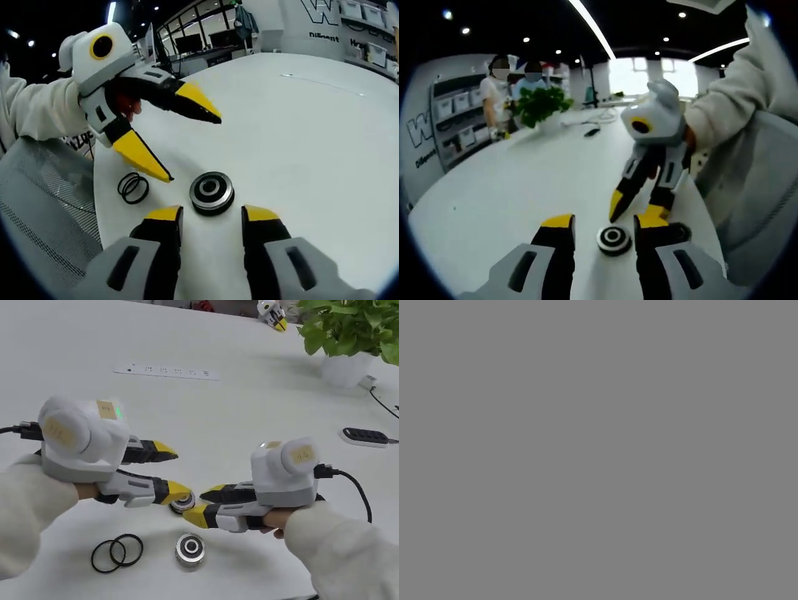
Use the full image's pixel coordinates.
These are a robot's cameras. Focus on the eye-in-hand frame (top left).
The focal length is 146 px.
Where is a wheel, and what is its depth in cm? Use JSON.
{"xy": [211, 192], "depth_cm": 12.4}
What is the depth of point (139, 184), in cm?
18.1
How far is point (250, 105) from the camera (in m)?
0.277
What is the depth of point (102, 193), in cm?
17.8
